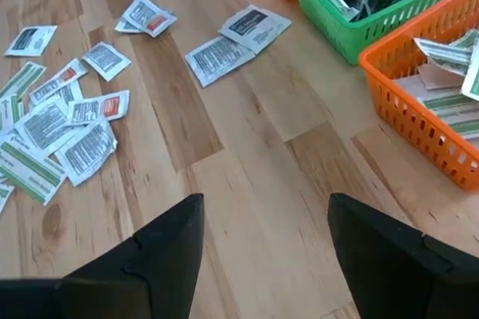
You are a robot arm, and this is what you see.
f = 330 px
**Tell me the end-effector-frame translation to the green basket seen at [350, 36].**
In the end effector's own frame, reaching the green basket seen at [350, 36] takes a move of 6.8 cm right, 4.8 cm up and 15.1 cm forward.

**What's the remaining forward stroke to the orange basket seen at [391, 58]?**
About 13.6 cm along the axis.

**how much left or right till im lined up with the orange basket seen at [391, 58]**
Estimate: 9.3 cm right.

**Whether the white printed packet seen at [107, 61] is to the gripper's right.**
nope

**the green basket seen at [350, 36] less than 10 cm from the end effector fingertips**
nope

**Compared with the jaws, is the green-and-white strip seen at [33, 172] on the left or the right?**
Left, judging by the image.

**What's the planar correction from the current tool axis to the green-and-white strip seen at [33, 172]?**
Move the gripper 19.7 cm left and 6.9 cm down.

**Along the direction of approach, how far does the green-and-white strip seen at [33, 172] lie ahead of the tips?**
17.3 cm in the pointing direction.

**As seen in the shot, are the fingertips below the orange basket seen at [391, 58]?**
Yep.

